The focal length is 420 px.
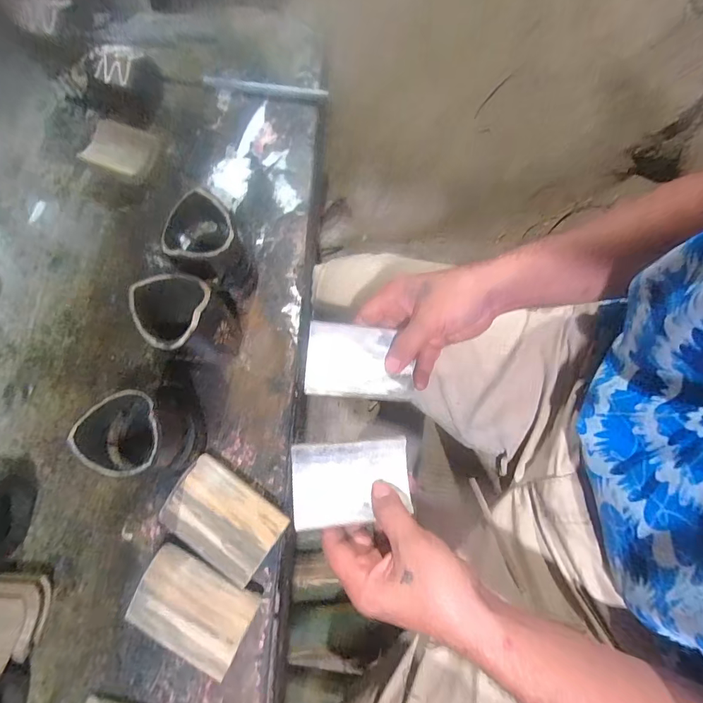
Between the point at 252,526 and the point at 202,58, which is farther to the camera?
the point at 202,58

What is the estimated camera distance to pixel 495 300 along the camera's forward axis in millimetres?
356

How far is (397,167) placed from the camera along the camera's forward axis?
3.361 ft

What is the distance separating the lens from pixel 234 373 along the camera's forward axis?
0.43 m

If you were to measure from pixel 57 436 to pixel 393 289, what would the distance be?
36.4cm

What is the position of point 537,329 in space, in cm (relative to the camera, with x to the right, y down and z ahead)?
(19.9, -2.3, 44.5)

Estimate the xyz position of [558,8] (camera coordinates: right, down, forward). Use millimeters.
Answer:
(531, -880, 1067)

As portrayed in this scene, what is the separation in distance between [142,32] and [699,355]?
0.73 m

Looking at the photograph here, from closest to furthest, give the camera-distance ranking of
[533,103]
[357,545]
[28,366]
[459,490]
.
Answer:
[357,545] < [28,366] < [459,490] < [533,103]

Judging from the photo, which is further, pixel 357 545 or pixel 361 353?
pixel 361 353

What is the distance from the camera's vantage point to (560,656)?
277 mm

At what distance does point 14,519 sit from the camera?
394mm

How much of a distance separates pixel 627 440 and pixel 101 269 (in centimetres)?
53.4

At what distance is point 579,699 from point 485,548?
7.41 inches

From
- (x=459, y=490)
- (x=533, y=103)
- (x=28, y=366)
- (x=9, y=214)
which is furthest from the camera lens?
(x=533, y=103)

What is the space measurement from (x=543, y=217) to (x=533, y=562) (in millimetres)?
932

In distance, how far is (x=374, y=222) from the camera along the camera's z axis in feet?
3.51

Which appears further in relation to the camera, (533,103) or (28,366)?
(533,103)

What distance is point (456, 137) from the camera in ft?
3.33

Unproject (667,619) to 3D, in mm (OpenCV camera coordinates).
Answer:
(201, 171, 265)

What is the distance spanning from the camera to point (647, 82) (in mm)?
947

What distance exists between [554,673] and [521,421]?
23.2 cm

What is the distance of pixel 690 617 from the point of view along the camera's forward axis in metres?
0.24
